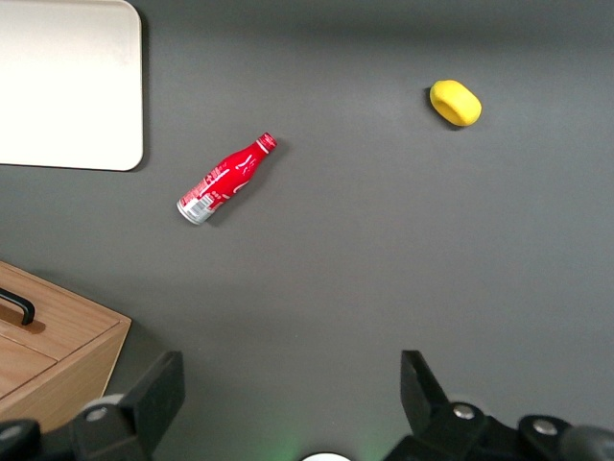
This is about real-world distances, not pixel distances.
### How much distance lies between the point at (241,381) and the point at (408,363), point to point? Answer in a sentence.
They're about 61.4 cm apart.

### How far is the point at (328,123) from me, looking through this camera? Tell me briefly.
Close to 61.0 cm.

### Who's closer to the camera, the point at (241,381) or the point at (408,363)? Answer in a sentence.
The closer one is the point at (408,363).

